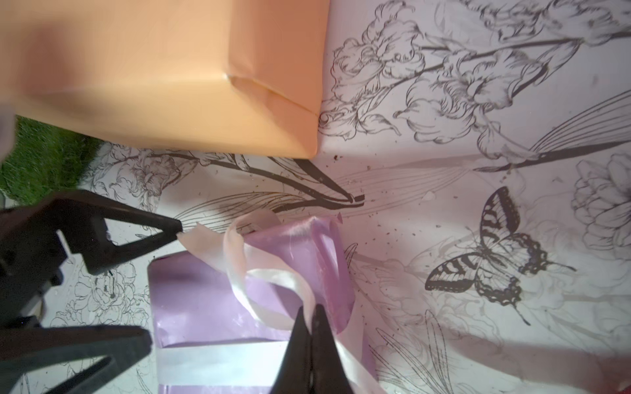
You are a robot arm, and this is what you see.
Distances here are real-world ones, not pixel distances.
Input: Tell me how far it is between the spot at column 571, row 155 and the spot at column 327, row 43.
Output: approx. 21.4 centimetres
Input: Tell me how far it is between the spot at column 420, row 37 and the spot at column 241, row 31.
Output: approx. 17.5 centimetres
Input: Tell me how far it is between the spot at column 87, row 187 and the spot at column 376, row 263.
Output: approx. 39.3 centimetres
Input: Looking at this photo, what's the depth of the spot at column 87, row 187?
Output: approx. 31.0 centimetres
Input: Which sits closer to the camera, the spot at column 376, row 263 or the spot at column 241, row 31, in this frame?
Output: the spot at column 241, row 31
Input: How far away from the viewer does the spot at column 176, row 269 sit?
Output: approx. 14.8 centimetres
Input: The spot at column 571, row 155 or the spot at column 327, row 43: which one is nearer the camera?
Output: the spot at column 571, row 155
